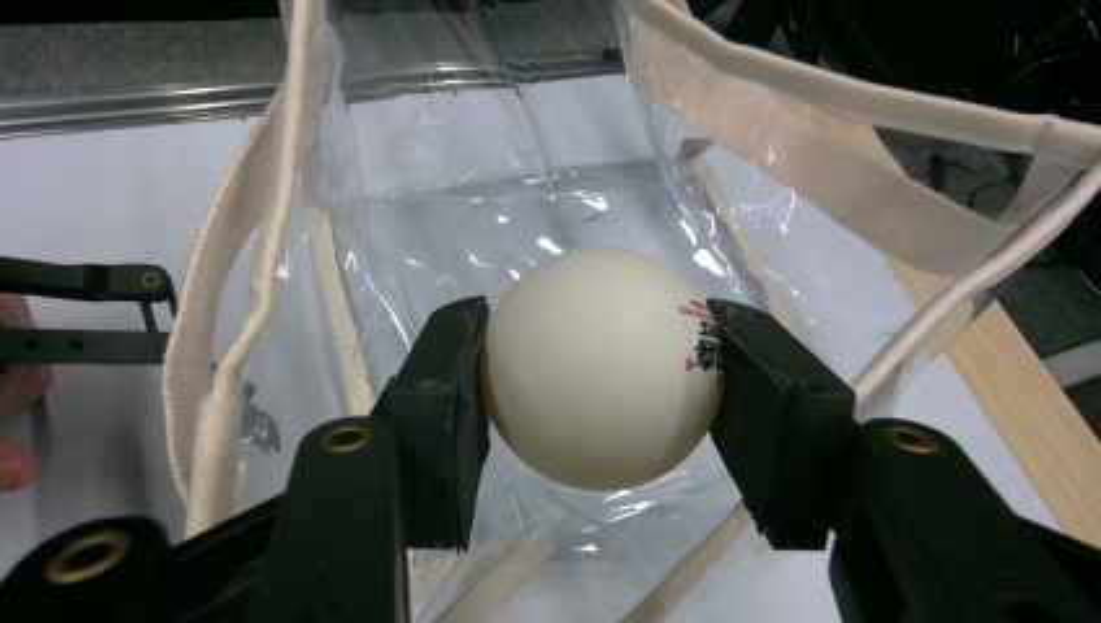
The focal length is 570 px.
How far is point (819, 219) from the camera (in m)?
0.383
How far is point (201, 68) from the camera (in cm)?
112.2
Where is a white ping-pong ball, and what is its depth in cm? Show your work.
Location: (601, 369)
Endpoints: (484, 369), (720, 369)
Apparent size = 720 − 484 = 236 px
Physical size ≈ 3.7 cm
Depth = focal length × physical size ÷ apparent size = 570 × 3.7 ÷ 236 = 8.9 cm
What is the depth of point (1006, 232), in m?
0.165
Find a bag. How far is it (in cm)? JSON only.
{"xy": [463, 201], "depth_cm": 33.0}
